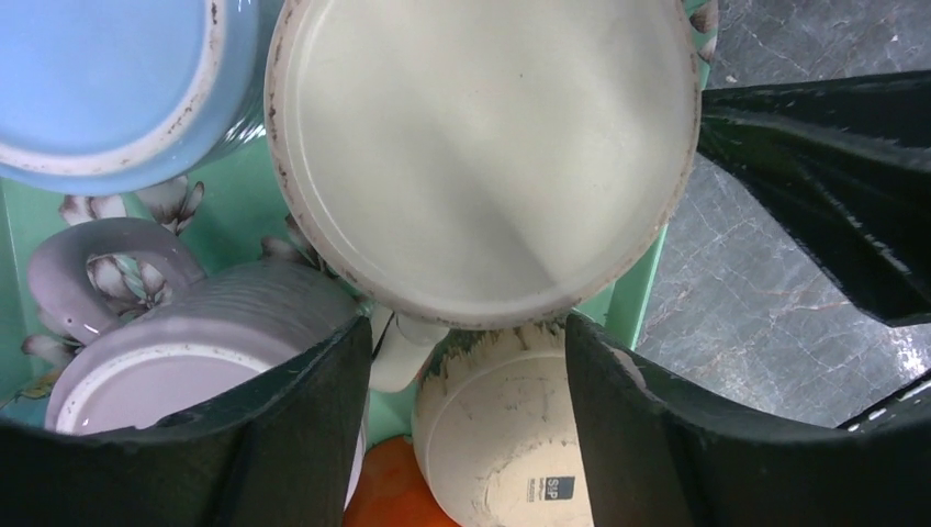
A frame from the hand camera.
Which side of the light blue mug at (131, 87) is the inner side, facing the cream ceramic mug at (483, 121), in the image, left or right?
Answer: Right
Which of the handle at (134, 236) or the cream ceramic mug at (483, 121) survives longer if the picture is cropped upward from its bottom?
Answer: The cream ceramic mug
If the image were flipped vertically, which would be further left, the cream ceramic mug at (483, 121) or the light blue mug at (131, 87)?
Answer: The light blue mug
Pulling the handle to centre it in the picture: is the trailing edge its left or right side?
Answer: Left
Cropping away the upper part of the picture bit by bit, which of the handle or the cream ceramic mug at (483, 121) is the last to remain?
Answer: The handle
